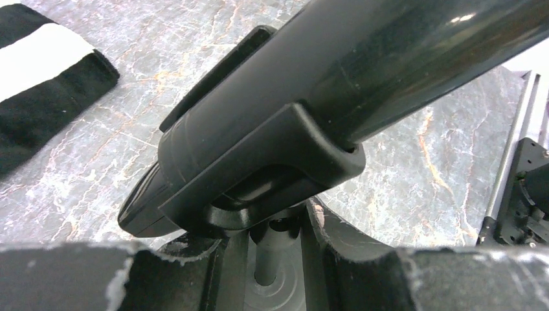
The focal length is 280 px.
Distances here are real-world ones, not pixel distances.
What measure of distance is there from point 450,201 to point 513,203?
0.084 metres

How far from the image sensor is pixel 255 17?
41.4 centimetres

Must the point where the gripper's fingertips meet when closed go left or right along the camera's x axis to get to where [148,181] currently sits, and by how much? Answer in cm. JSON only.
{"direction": "left", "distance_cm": 3.6}

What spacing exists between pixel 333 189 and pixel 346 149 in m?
0.253

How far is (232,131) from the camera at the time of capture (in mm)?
60

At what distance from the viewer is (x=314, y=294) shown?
8.6 centimetres

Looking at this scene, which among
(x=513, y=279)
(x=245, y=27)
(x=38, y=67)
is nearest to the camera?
(x=513, y=279)

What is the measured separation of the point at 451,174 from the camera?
35.8cm

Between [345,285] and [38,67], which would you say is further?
[38,67]

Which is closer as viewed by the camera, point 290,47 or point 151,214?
point 290,47

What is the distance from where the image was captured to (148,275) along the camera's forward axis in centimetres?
3.8

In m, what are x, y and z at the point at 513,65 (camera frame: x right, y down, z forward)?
(0.443, -0.172, 0.524)

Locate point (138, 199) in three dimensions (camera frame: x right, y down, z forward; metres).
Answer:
(-0.042, 0.013, 0.084)

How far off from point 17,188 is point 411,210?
0.383 metres

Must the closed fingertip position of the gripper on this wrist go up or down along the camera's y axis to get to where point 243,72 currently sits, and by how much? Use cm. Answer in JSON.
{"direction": "up", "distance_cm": 3.7}

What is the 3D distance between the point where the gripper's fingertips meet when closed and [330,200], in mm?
164

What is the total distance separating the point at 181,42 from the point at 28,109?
0.181 meters

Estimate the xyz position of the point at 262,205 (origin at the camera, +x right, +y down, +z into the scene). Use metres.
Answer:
(-0.004, 0.013, 0.074)

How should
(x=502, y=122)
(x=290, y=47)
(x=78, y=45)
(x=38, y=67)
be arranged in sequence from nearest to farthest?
(x=290, y=47) < (x=38, y=67) < (x=78, y=45) < (x=502, y=122)

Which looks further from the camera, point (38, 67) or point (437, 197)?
point (437, 197)

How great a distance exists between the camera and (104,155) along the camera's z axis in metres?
0.265

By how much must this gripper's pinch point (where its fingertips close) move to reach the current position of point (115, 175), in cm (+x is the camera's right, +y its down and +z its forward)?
(-15.1, -0.1, 11.0)

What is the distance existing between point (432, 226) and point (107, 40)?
436 millimetres

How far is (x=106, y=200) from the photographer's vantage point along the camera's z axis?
24.7 centimetres

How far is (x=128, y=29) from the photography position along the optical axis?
1.134ft

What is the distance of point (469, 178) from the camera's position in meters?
0.362

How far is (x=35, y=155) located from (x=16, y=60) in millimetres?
91
